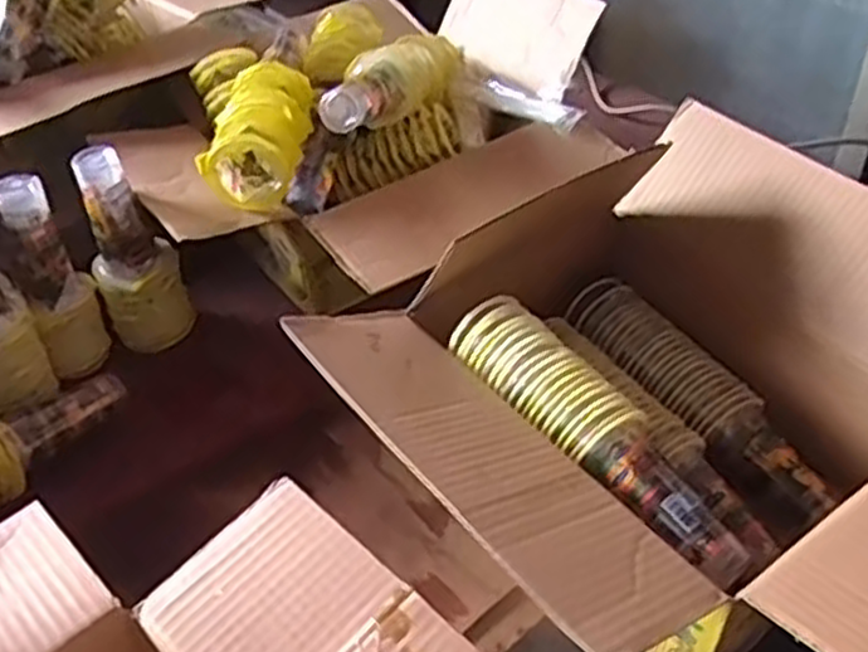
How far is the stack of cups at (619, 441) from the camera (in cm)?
64.0
